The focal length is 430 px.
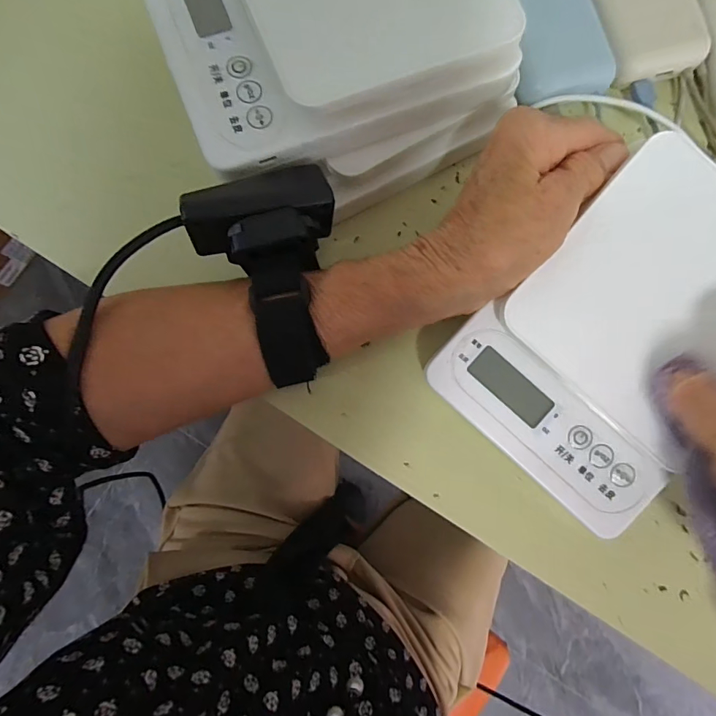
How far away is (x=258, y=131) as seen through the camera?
0.711ft

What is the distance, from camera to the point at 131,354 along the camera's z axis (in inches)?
8.14

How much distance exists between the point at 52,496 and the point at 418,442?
0.597ft

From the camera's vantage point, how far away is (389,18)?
8.37 inches

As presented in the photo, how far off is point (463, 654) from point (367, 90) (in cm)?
52.2

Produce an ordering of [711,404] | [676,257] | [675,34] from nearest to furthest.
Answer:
[711,404], [676,257], [675,34]

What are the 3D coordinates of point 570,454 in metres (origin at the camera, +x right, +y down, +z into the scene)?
(0.112, 0.051, 0.221)

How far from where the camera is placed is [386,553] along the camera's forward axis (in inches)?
19.89

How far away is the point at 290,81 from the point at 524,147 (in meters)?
0.113

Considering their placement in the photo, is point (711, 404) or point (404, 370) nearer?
point (711, 404)

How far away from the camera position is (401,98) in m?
0.221

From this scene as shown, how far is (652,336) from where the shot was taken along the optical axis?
201 mm

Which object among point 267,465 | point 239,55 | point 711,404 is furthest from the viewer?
point 267,465

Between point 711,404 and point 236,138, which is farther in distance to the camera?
point 236,138

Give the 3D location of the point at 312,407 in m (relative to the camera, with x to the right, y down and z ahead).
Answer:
(-0.025, 0.028, 0.247)

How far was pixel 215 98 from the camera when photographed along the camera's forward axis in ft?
0.717

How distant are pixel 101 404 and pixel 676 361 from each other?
272 millimetres

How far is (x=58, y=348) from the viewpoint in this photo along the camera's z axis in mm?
199

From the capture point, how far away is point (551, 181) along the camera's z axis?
0.190 meters

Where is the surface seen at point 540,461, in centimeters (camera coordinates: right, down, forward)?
(9.6, 5.4, 22.2)

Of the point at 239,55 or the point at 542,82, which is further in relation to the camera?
the point at 542,82

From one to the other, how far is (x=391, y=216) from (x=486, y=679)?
1.875ft

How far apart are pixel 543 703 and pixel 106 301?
113.3 centimetres
